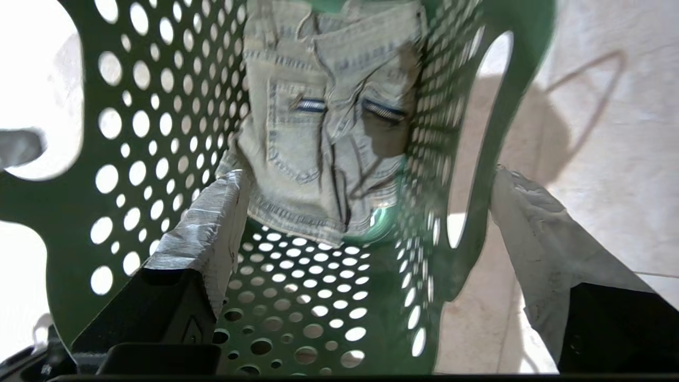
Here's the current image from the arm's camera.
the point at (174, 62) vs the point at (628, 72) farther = the point at (628, 72)
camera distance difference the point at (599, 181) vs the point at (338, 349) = 0.162 meters
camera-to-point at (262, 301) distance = 0.345 meters
